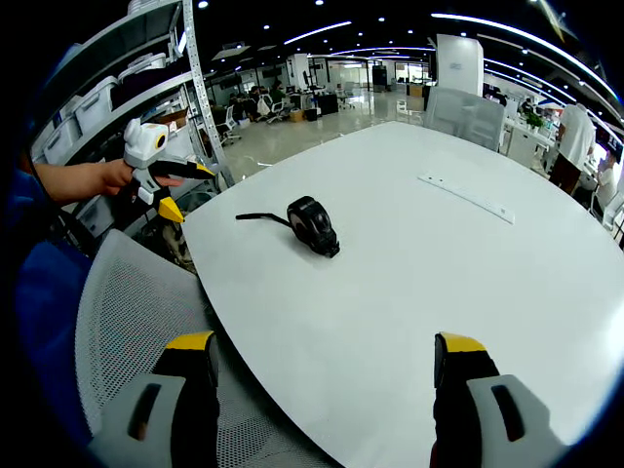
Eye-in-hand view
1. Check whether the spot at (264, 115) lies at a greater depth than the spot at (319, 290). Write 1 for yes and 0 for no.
1
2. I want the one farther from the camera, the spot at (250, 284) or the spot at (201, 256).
the spot at (201, 256)
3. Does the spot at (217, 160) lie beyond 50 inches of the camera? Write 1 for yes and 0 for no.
0
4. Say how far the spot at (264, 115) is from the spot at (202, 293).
about 211.9 inches
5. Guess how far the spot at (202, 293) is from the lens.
about 13.7 inches
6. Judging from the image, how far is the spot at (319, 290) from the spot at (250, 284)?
about 4.8 inches
